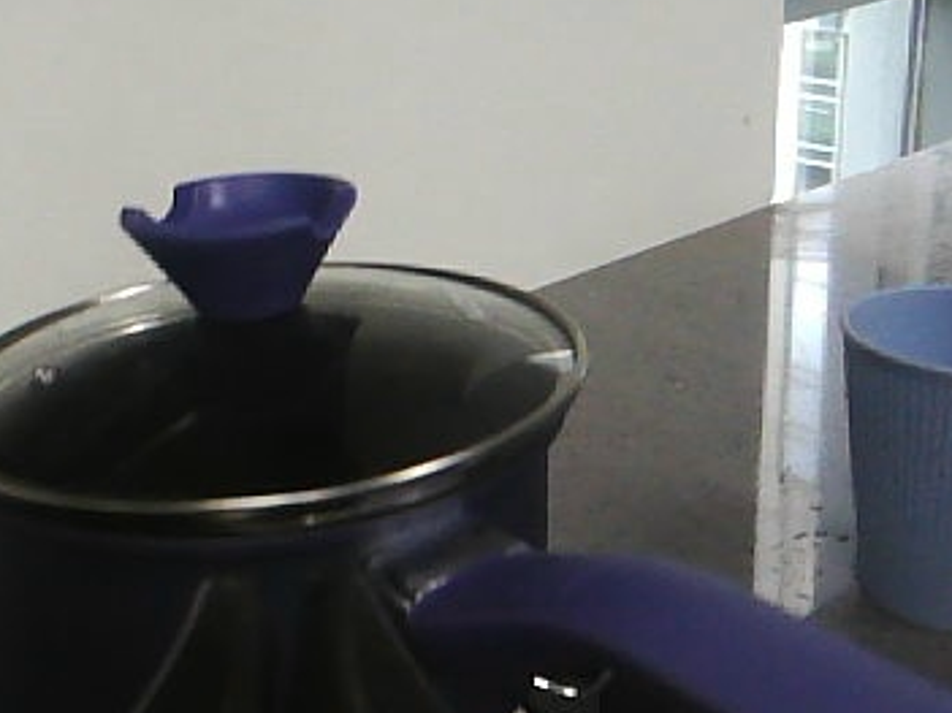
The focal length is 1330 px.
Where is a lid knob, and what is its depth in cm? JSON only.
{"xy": [240, 239], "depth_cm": 31.1}
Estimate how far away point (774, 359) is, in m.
0.689
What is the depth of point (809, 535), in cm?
53.3
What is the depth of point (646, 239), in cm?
85.7
